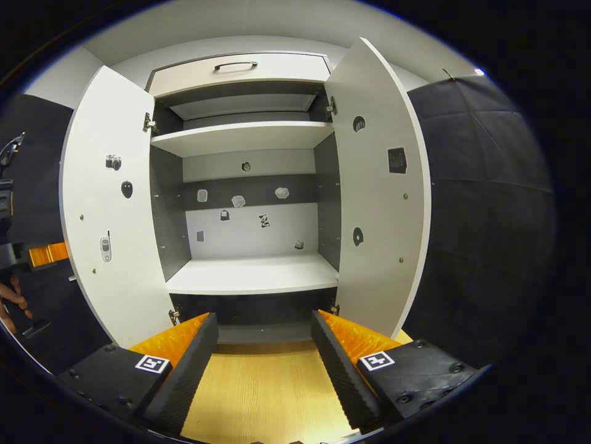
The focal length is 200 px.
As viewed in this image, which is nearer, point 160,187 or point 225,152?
point 160,187

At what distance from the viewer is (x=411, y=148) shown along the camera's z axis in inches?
8.41

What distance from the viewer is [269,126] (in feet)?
1.454

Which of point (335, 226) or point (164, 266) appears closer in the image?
point (164, 266)

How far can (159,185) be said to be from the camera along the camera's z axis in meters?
0.463

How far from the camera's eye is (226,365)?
457mm

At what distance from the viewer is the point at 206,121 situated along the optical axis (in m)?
0.641

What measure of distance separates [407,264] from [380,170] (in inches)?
6.76

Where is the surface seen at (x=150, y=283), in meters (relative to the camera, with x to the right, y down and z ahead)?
(-0.342, 0.171, 0.356)

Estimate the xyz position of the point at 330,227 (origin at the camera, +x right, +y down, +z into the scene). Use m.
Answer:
(0.116, 0.019, 0.645)

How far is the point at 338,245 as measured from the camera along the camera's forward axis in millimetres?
577

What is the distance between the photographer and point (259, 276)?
0.549m

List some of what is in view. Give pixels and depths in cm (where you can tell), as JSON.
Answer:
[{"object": "wooden floor", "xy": [261, 394]}, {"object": "dark handle", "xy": [236, 63]}, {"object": "white shoe cabinet", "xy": [252, 274], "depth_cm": 56.4}]

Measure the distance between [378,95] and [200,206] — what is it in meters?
0.706

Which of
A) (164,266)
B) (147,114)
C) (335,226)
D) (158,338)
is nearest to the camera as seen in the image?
(158,338)

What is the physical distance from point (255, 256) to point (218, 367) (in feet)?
1.641

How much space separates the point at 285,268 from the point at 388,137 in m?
0.516

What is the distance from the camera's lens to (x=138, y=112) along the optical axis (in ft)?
0.942
